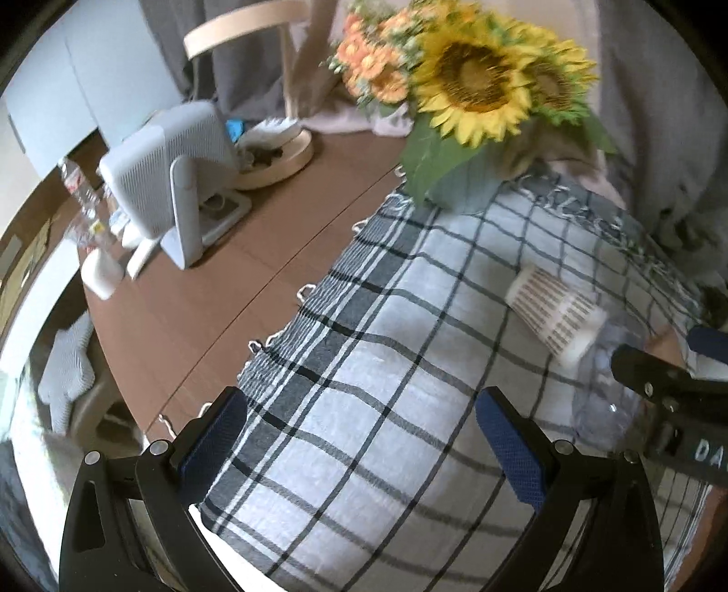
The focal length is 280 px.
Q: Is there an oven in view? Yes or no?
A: No
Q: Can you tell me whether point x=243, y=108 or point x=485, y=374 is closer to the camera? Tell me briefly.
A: Point x=485, y=374 sits closer.
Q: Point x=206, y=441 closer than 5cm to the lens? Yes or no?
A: No
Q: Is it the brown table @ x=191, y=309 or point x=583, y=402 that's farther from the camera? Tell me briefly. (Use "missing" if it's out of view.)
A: The brown table @ x=191, y=309 is farther.
